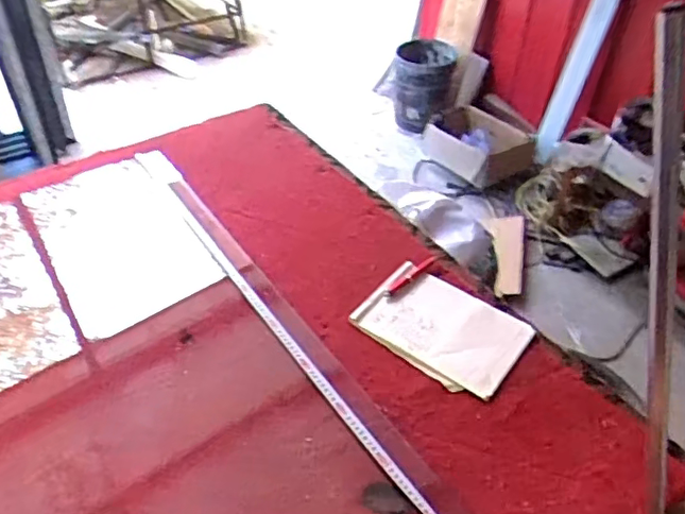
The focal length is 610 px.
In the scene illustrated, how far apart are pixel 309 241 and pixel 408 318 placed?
0.271m

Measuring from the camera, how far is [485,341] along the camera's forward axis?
39.55 inches

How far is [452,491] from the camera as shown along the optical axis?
0.818 metres

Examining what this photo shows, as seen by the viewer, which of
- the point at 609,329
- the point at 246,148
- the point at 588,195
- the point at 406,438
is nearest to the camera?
the point at 406,438

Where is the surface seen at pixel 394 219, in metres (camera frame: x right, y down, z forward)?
(0.108, -0.079, 1.261)

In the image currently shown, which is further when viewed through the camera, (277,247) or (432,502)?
(277,247)

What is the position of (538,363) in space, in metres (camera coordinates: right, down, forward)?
(0.318, 0.173, 0.980)

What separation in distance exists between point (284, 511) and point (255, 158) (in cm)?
83.8

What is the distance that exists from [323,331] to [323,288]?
107 mm

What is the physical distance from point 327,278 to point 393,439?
0.347 m

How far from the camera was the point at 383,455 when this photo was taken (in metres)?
0.851

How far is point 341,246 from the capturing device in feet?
3.898

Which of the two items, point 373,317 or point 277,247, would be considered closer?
point 373,317

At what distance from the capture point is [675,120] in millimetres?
527

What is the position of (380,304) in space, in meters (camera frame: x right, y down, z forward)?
(0.067, 0.083, 1.063)

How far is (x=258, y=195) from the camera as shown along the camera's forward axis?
1303 mm

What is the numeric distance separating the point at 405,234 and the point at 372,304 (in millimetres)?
215

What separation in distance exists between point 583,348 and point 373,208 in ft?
4.246

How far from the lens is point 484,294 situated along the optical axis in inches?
44.09

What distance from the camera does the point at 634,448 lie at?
0.867m

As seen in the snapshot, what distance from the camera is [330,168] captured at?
55.11 inches

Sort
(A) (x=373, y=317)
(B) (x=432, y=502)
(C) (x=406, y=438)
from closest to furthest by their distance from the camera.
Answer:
(B) (x=432, y=502), (C) (x=406, y=438), (A) (x=373, y=317)
